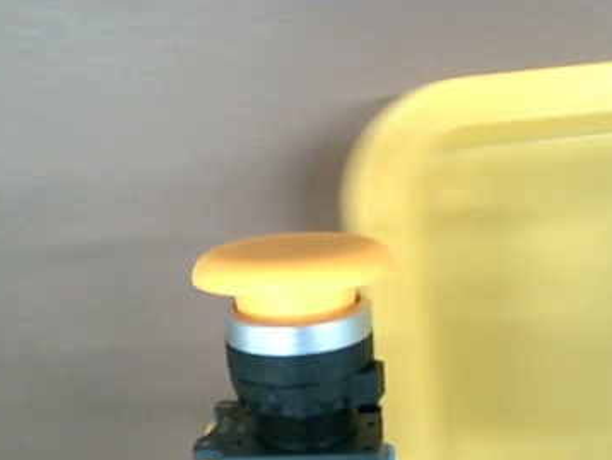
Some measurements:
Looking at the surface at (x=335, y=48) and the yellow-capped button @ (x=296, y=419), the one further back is the surface at (x=335, y=48).
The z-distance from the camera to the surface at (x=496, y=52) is 22.3cm.
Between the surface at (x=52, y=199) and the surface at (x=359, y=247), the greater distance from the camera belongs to the surface at (x=52, y=199).
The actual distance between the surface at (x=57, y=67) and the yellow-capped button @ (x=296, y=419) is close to 15.8cm.
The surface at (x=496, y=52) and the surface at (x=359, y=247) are 12.1cm apart.
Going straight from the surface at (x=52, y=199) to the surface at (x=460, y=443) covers 17.6cm.
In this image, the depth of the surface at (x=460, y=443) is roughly 25.1cm.
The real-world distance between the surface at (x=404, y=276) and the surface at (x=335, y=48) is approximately 7.8cm.
